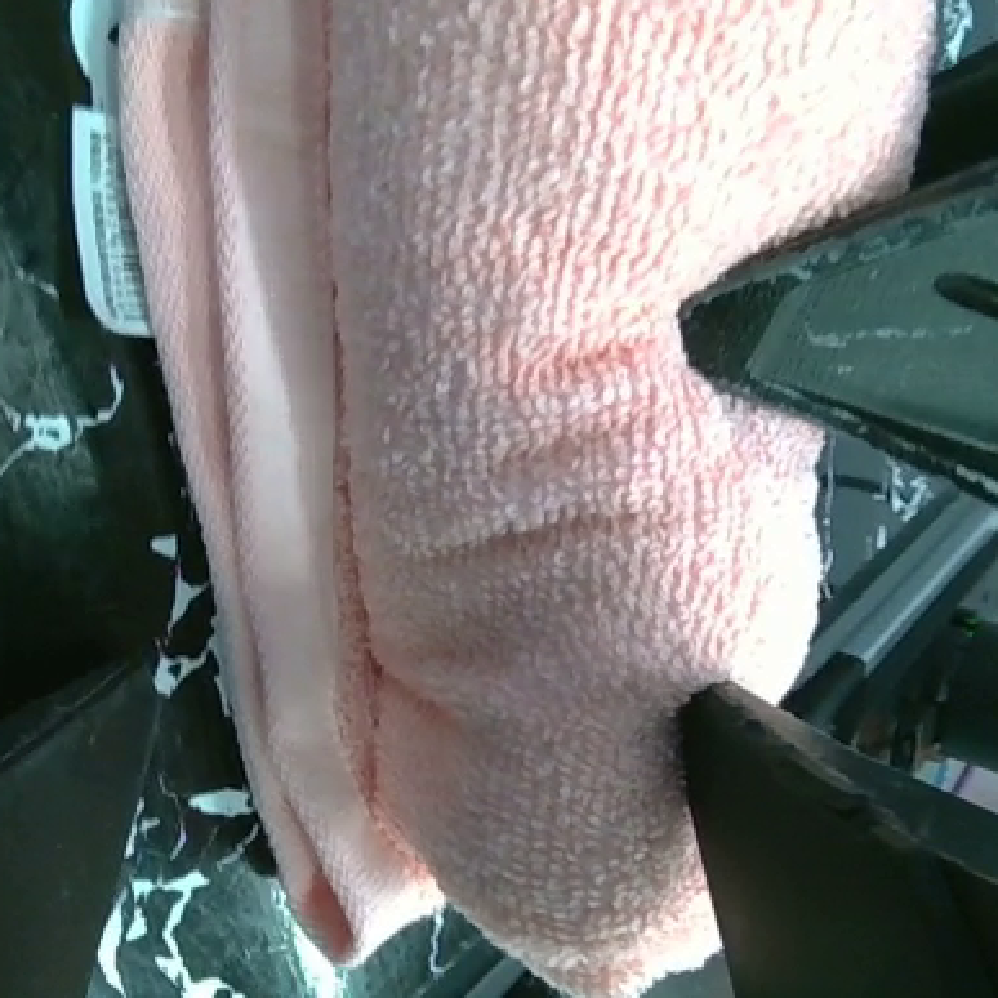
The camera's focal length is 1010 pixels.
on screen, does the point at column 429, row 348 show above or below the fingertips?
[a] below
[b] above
b
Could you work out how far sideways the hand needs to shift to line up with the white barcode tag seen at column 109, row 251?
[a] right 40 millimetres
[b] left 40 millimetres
b
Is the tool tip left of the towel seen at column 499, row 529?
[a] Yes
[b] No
a
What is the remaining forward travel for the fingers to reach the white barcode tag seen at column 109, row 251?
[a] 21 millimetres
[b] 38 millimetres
b
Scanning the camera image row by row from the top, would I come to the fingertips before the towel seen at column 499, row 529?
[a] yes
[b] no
b
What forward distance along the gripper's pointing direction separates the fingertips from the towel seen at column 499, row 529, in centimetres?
0.6 centimetres.
